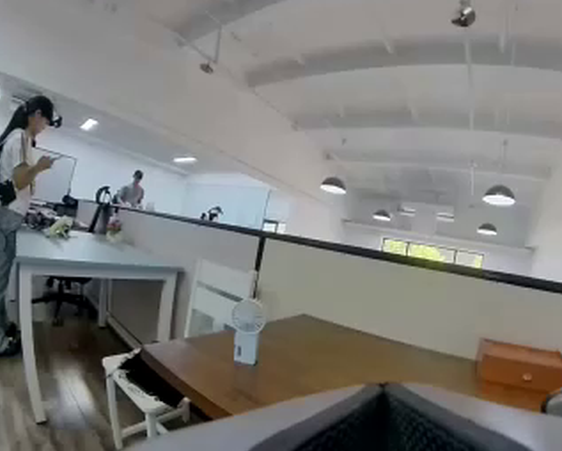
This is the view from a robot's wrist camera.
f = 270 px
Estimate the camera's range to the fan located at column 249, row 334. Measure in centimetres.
53 cm
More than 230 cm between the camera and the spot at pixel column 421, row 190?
yes
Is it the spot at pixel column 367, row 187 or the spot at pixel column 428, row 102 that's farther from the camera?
the spot at pixel column 367, row 187
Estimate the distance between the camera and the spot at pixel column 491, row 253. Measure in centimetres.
456 cm
